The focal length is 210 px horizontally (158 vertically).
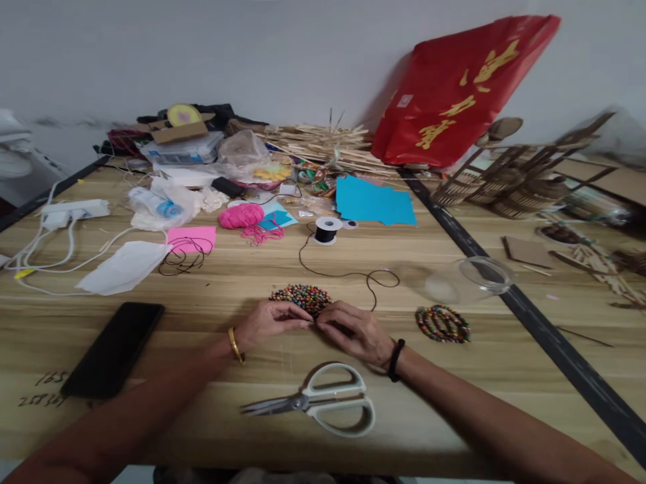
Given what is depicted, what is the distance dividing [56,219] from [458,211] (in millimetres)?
1073

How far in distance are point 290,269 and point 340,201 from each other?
0.326 meters

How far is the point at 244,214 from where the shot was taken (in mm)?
470

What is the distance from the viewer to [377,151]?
33.68 inches

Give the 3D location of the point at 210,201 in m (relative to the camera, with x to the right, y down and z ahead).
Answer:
(-0.313, -0.153, 0.539)

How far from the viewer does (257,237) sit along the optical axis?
494 millimetres

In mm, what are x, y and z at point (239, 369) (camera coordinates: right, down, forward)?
(-122, 250, 283)

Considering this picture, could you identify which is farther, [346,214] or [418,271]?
[346,214]

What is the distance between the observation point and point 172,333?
301mm

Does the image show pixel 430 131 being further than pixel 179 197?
Yes

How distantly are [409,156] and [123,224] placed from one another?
1.000 metres

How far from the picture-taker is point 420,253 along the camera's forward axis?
0.535 metres

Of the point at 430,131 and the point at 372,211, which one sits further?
the point at 430,131

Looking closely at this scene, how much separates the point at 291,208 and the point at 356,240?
21.8 centimetres

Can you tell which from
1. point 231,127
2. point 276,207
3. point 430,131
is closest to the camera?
point 276,207

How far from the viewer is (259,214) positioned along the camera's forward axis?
1.631 feet

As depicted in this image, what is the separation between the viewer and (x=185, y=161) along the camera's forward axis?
0.588 metres

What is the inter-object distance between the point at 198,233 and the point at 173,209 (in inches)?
3.99

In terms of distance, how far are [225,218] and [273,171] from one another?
284mm

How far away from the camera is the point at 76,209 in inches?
16.51

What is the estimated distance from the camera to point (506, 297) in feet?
1.584

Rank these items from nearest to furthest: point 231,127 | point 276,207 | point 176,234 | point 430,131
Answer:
point 176,234, point 276,207, point 231,127, point 430,131

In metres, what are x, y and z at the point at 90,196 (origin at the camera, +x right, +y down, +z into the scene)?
(-0.708, -0.189, 0.515)
